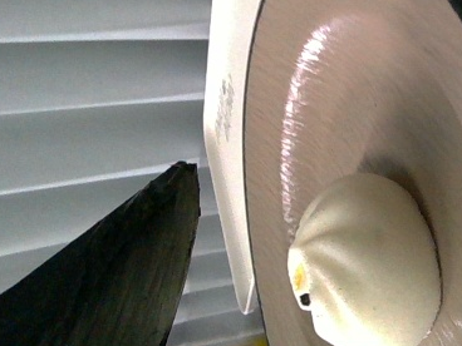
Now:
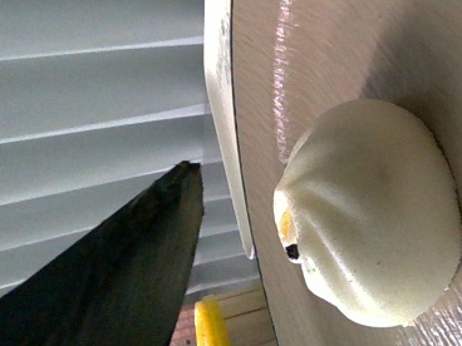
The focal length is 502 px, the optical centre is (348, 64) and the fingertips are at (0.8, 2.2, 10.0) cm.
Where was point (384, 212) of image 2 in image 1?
[379, 267]
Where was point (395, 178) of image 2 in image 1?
[387, 240]
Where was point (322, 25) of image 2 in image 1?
[326, 106]
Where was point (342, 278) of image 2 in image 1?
[344, 322]
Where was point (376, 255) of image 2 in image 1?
[372, 302]
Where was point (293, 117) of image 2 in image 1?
[298, 181]
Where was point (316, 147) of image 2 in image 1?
[325, 213]
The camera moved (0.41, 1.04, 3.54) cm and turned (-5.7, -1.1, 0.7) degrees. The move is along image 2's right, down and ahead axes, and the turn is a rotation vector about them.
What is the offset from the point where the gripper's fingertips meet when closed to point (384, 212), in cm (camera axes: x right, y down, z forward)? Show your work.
In image 1: (379, 267)
Lens distortion: small
With the camera's turn undone = (379, 267) rotated by (5.7, 1.1, -0.7) degrees = (390, 211)
Shift in x = 390 - 384 = 6 px, too small to triangulate
Depth ≈ 11.2 cm
Right of the camera = (x - centre x) × depth / focal length = (384 - 348) × 11.2 / 502 = 0.8 cm
Down from the camera = (y - centre y) × depth / focal length = (212 - 64) × 11.2 / 502 = 3.3 cm
Offset = (right, down, depth) - fingertips = (0.8, 3.3, 11.2) - (0.8, 2.2, 10.0) = (0.0, 1.1, 1.2) cm
Between the fingers? maybe
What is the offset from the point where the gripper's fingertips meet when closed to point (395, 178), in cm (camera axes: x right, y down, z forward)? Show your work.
In image 1: (387, 240)
Lens distortion: small
With the camera's turn undone = (387, 240) rotated by (5.7, 1.1, -0.7) degrees = (397, 185)
Shift in y = 185 - 178 = 7 px, too small to triangulate
Depth ≈ 11.5 cm
Right of the camera = (x - centre x) × depth / focal length = (395 - 348) × 11.5 / 502 = 1.1 cm
Down from the camera = (y - centre y) × depth / focal length = (178 - 64) × 11.5 / 502 = 2.6 cm
Offset = (right, down, depth) - fingertips = (1.1, 2.6, 11.5) - (0.8, 2.2, 10.0) = (0.3, 0.4, 1.5) cm
Between the fingers? maybe
